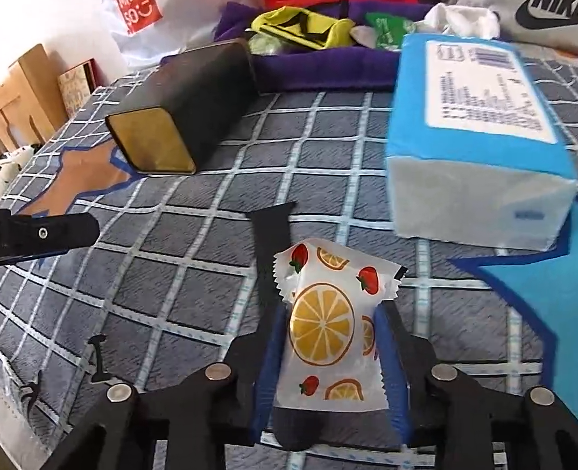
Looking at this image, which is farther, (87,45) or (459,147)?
(87,45)

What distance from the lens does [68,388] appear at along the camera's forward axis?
14.7 cm

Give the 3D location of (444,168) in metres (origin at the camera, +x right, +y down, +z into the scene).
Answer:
(0.062, -0.027, 0.121)

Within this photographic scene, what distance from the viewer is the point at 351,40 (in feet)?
1.00

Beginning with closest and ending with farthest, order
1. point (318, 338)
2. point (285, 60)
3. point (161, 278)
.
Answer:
point (318, 338) < point (161, 278) < point (285, 60)

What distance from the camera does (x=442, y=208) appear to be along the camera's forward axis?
0.457 feet

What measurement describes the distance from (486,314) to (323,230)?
95mm

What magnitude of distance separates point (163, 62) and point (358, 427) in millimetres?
371

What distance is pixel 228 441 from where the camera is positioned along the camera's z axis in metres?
0.07

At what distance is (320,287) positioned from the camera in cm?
11.3

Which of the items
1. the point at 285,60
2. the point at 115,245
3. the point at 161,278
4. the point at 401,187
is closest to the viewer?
the point at 401,187

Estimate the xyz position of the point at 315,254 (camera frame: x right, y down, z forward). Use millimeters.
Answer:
(10, 7, 120)

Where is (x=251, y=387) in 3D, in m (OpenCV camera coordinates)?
(-0.010, 0.037, 0.075)

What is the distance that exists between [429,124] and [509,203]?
50 millimetres

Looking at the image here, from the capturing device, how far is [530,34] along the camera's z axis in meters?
0.29

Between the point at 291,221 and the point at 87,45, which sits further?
the point at 87,45

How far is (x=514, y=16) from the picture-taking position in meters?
0.29

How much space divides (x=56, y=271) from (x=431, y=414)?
261 millimetres

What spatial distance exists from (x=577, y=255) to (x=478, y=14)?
262 millimetres

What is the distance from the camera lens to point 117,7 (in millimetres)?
386

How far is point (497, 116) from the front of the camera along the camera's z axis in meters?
0.13

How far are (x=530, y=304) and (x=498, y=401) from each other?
8.4 centimetres

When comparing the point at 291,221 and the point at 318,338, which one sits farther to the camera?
the point at 291,221
